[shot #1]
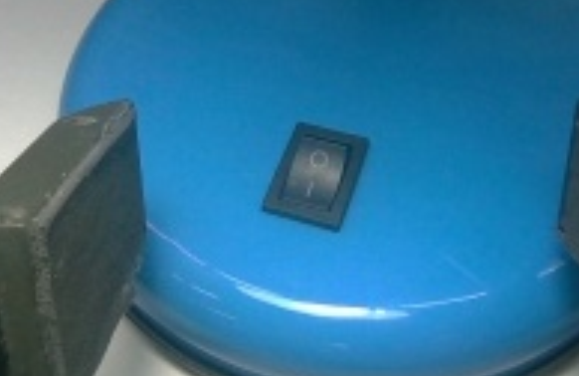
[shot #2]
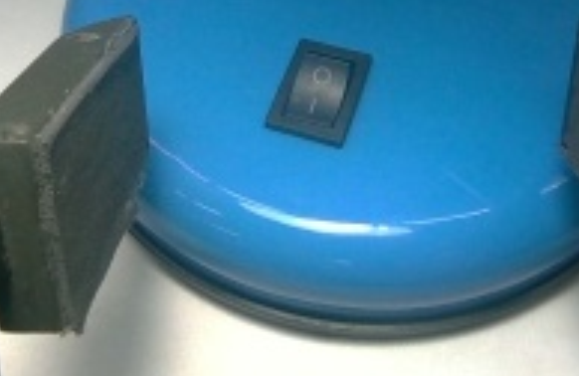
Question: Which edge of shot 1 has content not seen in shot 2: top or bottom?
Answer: Top

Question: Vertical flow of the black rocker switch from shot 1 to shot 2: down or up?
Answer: Up

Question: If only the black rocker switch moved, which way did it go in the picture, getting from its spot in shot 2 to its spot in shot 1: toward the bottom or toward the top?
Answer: Toward the bottom

